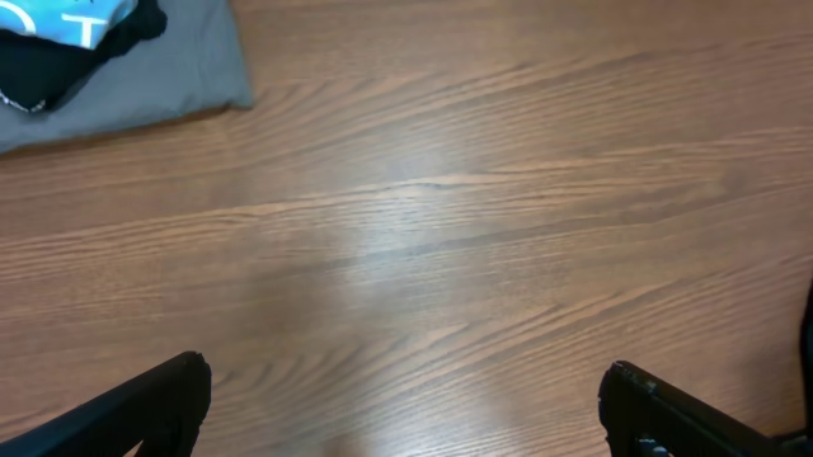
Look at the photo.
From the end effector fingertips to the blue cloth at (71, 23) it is 390 mm.
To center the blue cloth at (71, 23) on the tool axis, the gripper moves 259 mm to the left and 76 mm up.
